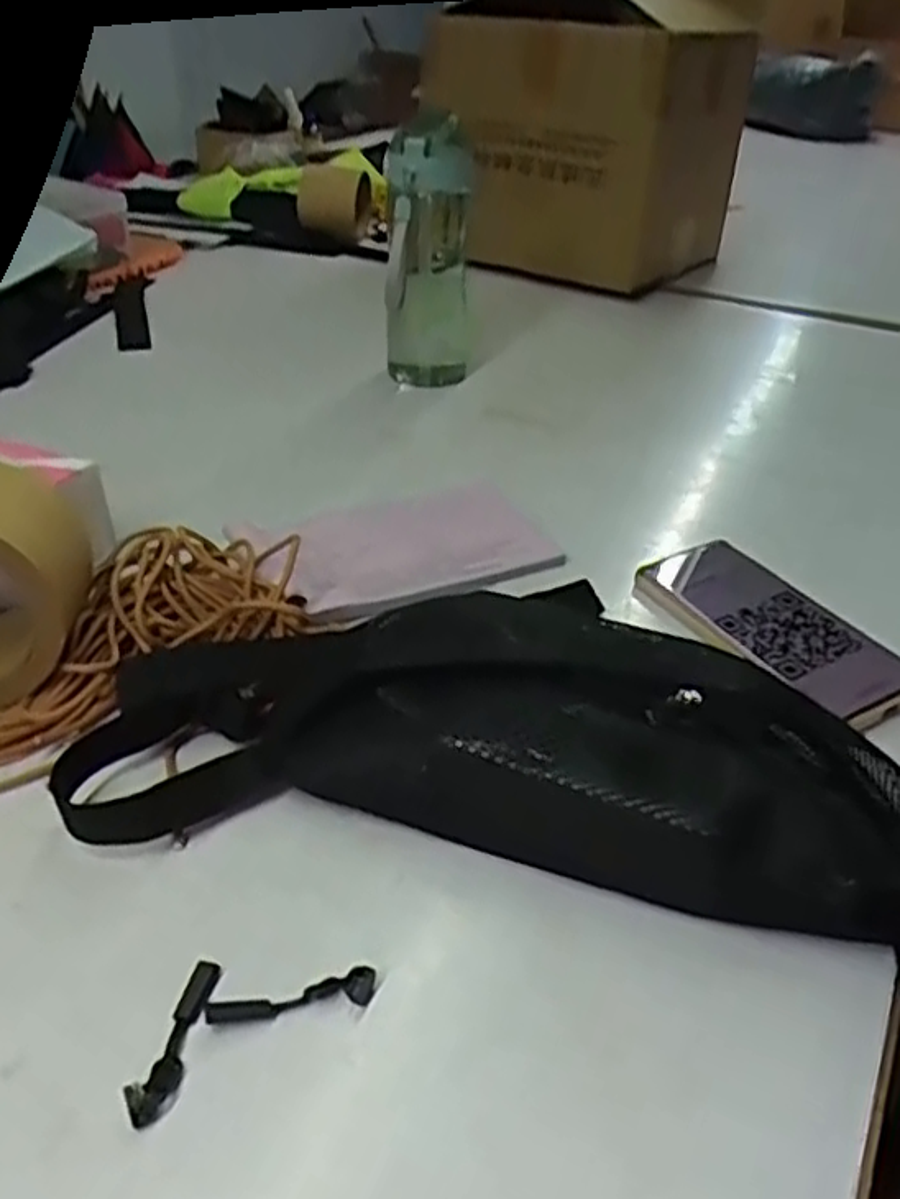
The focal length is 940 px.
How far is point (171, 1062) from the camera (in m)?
0.34
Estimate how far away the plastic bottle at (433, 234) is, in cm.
80.1
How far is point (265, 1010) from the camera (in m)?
0.35
